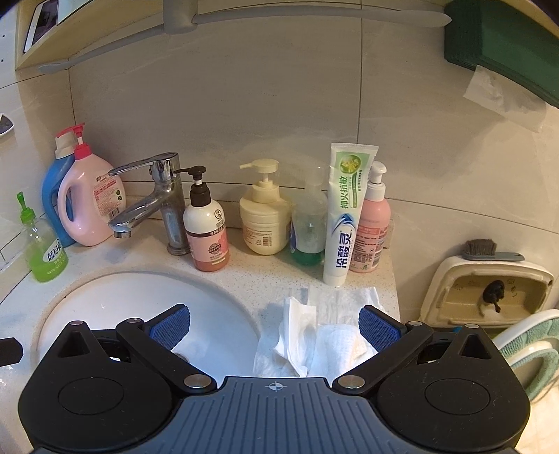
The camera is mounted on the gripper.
### Which of the two, pixel (161, 336) or pixel (97, 105), is further from the camera?
pixel (97, 105)

### quick q: pixel (333, 63) under 20 centimetres from the cam? Answer yes or no.
no

### Work out how far pixel (270, 193) is from the camera's viewpoint. Answer in centimeters. Number only.
36.2

### how far is it pixel (97, 105) to pixel (495, 273)
Answer in centimeters. Number only.
85.1

### Am I right that pixel (266, 375) is closer to the camera than pixel (95, 59), or not? Answer yes or no.
yes

### Give the depth of pixel (495, 273) relative to the camera. Answer in centimeters. Number only.
35.3

### If you stretched a string from pixel (95, 59) straight to pixel (270, 193), how long would it be? Answer in centimeters. Number only.
47.5

